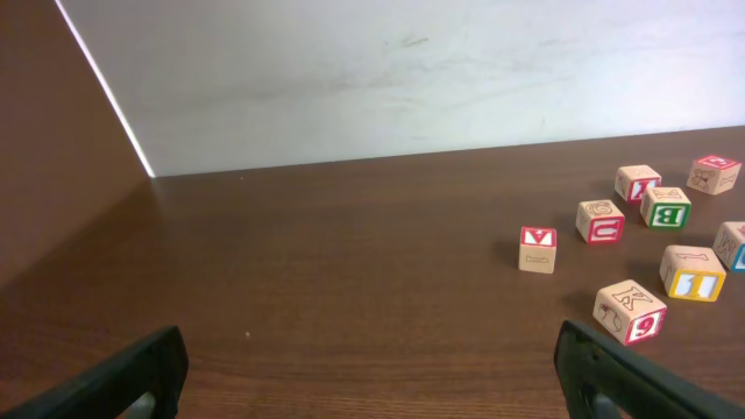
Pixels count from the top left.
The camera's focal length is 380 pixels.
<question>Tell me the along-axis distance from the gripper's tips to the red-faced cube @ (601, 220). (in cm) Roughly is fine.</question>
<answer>25</answer>
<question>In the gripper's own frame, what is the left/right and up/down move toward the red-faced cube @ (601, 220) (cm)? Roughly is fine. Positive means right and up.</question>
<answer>22, -9</answer>
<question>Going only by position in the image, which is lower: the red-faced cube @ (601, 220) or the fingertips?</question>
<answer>the fingertips</answer>
